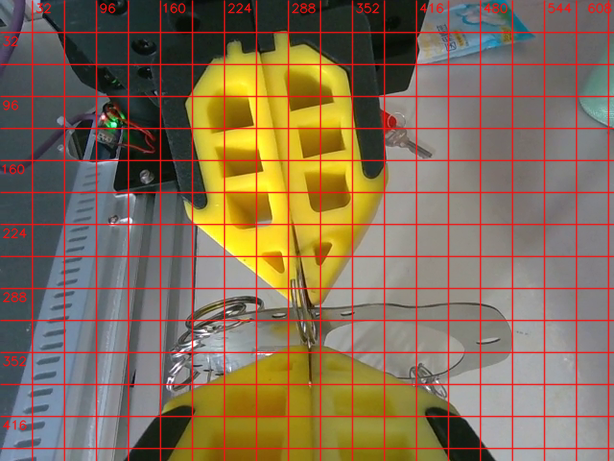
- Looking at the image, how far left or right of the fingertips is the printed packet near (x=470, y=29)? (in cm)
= right: 17.1
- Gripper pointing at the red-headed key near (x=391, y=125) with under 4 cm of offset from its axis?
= nope
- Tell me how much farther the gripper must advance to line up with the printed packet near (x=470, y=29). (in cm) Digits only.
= 38.4
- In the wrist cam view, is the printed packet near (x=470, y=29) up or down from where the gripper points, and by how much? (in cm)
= up: 8.5
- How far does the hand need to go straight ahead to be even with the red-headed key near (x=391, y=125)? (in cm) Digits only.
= 29.9
